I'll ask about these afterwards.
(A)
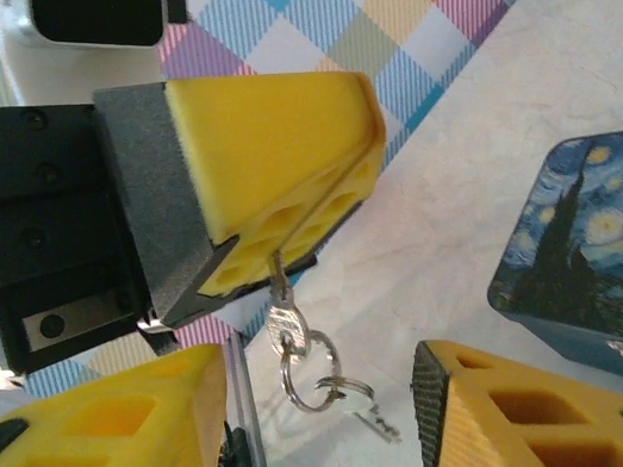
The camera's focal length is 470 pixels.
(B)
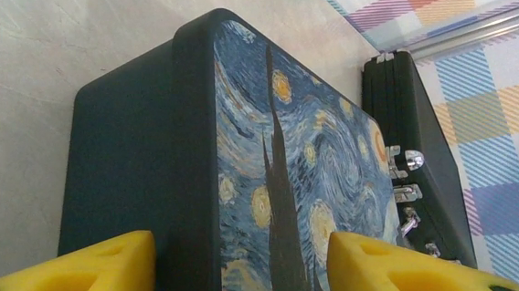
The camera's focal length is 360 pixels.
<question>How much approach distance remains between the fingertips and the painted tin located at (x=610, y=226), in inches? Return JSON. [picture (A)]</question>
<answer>{"result_in": 5.8}</answer>
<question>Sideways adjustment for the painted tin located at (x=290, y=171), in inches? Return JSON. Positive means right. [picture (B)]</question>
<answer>{"right_in": 0.7}</answer>
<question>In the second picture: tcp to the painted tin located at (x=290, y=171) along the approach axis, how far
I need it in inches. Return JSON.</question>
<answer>{"result_in": 1.3}</answer>
